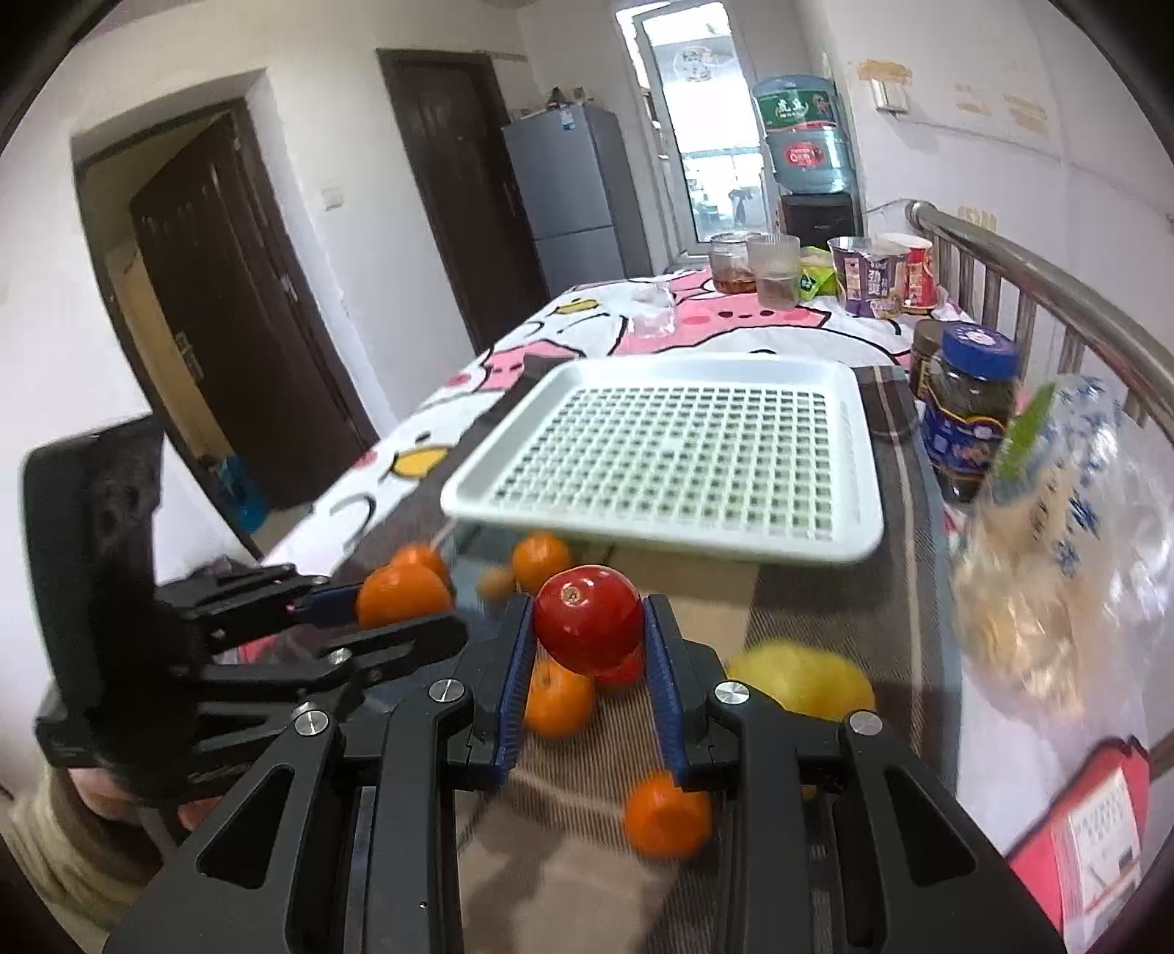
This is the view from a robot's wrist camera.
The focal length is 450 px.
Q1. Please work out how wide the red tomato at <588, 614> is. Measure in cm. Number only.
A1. 2.7

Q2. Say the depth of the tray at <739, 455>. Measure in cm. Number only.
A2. 33.6

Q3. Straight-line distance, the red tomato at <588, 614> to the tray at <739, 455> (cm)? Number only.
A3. 26.7

